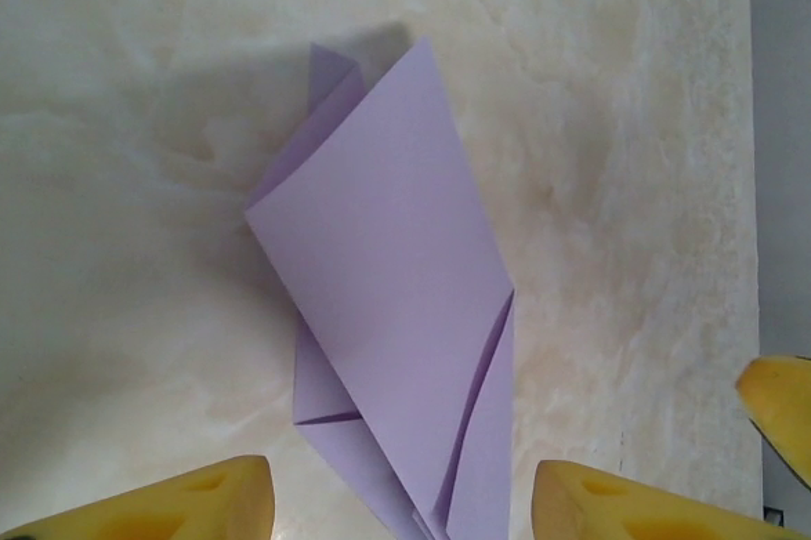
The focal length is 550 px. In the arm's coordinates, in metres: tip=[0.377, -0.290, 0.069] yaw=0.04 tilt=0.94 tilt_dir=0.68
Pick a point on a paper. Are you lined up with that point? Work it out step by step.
Paper: at (387, 417)
Where the gripper would land if lowered vertically: (241, 437)
Gap right in the image: about 0.030 m
Gap up in the image: about 0.003 m
Image right, in the arm's axes = (cos(yaw), sin(yaw)) = (cos(0.04), sin(0.04)) = (0.999, 0.040)
Image up, in the arm's axes = (-sin(yaw), cos(yaw)) = (-0.040, 0.999)
Move = gap right * image right + gap up * image up = 0.030 * (0.999, 0.040) + 0.003 * (-0.040, 0.999) = (0.030, 0.004) m
Goal = tip + move = (0.377, -0.290) + (0.030, 0.004) = (0.407, -0.286) m
Distance to move = sqrt(0.030^2 + 0.004^2) = 0.030 m
Lined up (within 0.02 m)? 0.030 >= 0.02, so no
